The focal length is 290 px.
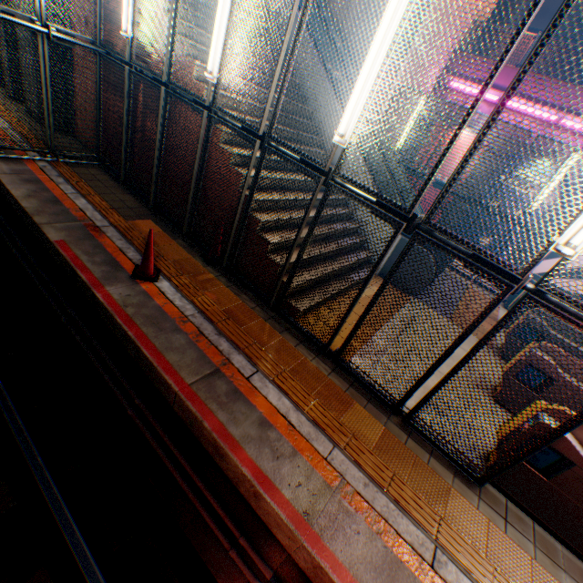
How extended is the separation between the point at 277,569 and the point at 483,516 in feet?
8.37

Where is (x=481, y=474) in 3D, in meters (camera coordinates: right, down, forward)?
(2.44, 2.34, 3.74)

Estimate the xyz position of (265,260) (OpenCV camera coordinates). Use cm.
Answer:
(-44, -54, 500)

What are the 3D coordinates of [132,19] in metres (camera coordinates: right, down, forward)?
(-2.94, -5.02, 5.38)

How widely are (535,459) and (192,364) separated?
14.6ft

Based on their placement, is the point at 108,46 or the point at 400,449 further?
the point at 108,46

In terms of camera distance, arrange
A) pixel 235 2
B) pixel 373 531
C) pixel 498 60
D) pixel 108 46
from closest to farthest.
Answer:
pixel 498 60
pixel 373 531
pixel 235 2
pixel 108 46

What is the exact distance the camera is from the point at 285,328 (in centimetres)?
507

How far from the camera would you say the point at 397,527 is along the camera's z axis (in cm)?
311

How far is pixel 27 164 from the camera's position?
6.38 meters

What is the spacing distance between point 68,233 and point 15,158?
10.4 ft

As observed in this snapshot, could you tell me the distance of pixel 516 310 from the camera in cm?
308

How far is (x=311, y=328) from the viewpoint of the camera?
5270mm

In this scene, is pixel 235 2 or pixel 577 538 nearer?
pixel 577 538

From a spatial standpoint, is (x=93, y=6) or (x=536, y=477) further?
(x=93, y=6)

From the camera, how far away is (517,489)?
3.79 m

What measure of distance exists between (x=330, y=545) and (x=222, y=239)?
4.67m

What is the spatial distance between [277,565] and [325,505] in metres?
0.78

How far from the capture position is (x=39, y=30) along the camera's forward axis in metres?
5.52

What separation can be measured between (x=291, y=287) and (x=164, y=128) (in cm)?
408

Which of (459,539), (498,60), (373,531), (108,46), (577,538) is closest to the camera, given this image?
(498,60)

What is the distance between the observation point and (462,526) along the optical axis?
11.1 feet

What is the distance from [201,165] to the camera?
210 inches
